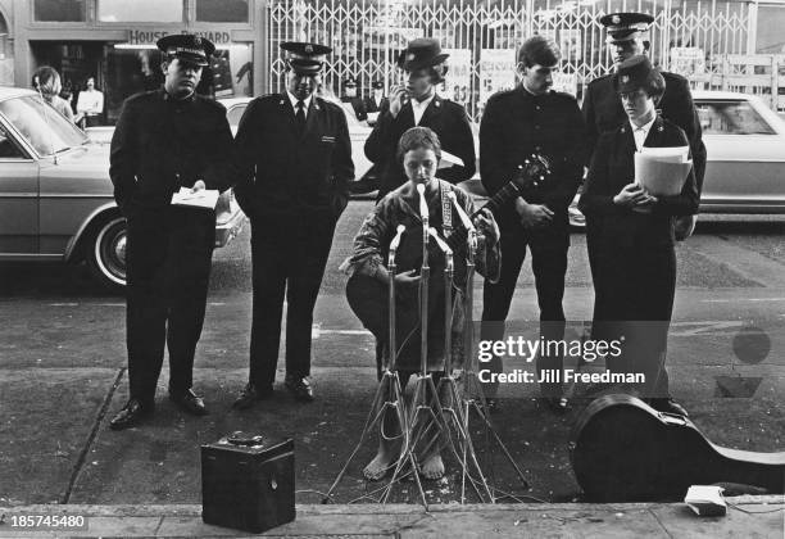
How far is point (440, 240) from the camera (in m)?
5.574
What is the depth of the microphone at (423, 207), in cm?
567.2
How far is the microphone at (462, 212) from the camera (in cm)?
570.1
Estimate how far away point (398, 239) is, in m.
5.582
